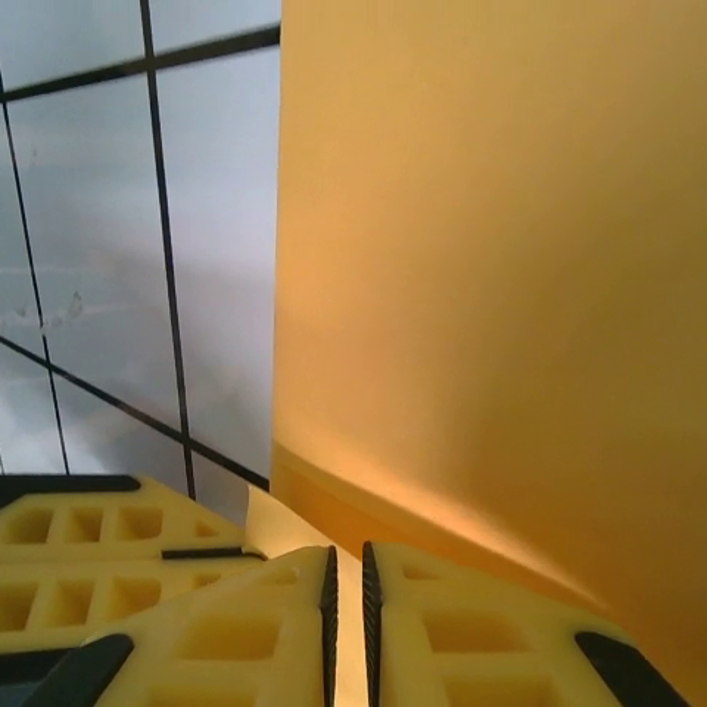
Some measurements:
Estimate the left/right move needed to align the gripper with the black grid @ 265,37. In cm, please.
left 1.6 cm
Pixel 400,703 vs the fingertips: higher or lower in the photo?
lower
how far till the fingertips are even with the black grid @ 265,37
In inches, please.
about 2.3 in
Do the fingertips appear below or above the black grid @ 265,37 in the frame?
below
